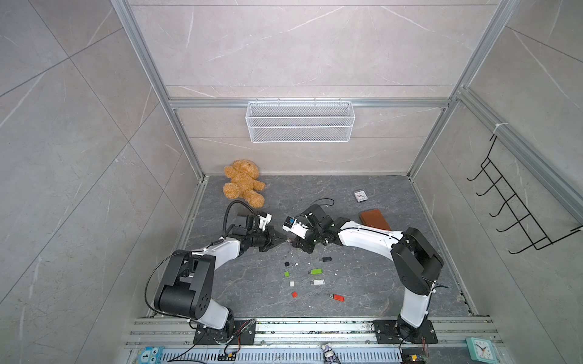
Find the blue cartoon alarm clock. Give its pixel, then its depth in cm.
(148, 355), 69.6 cm
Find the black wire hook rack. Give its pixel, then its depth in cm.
(510, 200), 69.5 cm
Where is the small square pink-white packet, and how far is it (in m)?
(361, 196), 1.112 m
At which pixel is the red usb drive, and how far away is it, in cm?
(335, 296), 82.6 cm
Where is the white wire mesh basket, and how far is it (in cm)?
(264, 125), 95.3 cm
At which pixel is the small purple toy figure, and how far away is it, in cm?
(330, 357), 68.1 cm
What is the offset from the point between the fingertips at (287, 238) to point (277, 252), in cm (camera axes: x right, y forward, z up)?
-4.5, 5.9, -6.9
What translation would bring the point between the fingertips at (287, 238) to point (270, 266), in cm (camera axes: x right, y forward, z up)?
-7.2, 2.6, -11.8
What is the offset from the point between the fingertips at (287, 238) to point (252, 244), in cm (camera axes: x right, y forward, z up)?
-12.3, -7.8, -0.6
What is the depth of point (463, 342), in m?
0.744
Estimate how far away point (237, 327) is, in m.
0.753
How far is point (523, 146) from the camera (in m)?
0.640
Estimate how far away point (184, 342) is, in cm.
73.2
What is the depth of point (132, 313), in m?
0.757
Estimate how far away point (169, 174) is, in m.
0.986
